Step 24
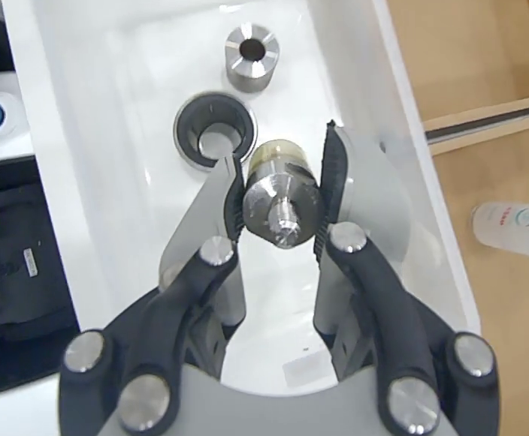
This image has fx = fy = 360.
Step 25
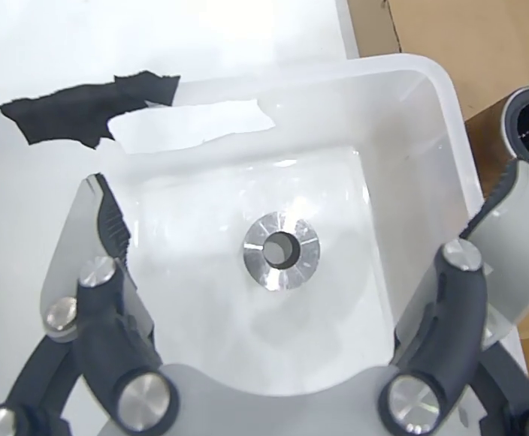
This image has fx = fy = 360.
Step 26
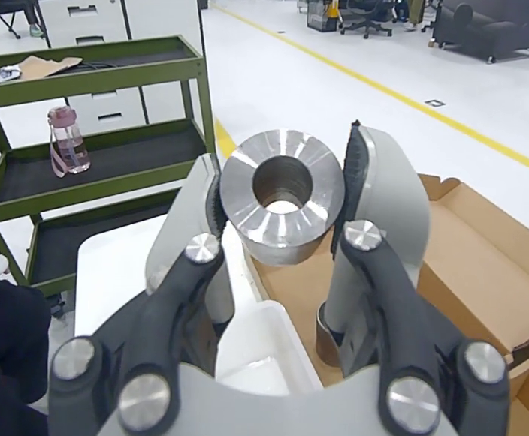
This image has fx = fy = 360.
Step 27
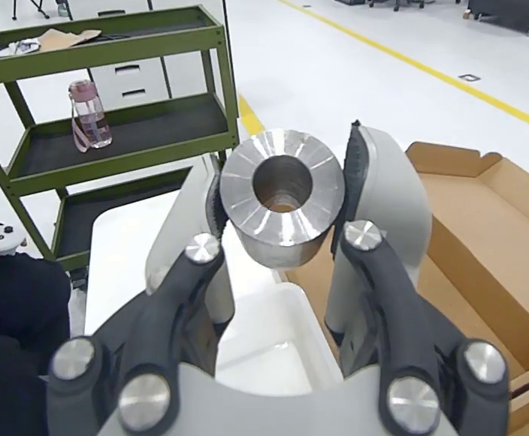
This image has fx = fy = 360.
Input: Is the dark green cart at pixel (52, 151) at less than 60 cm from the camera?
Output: Nope.
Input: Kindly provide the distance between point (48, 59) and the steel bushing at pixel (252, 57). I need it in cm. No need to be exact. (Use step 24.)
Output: About 12 cm.
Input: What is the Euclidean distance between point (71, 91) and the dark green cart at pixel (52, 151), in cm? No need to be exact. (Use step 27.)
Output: About 19 cm.
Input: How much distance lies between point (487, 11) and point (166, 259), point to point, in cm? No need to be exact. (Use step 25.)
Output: About 29 cm.
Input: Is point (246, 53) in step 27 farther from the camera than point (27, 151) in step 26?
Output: Yep.
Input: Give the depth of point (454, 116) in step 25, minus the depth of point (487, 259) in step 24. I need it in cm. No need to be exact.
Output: -17 cm.
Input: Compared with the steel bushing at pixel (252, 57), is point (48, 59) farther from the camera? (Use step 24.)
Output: Nope.
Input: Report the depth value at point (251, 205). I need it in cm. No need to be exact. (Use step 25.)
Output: About 23 cm.
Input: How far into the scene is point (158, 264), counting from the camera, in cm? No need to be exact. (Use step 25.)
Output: About 23 cm.
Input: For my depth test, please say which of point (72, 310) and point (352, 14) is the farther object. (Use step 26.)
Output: Point (352, 14).
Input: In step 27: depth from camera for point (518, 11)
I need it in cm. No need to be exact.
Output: About 257 cm.
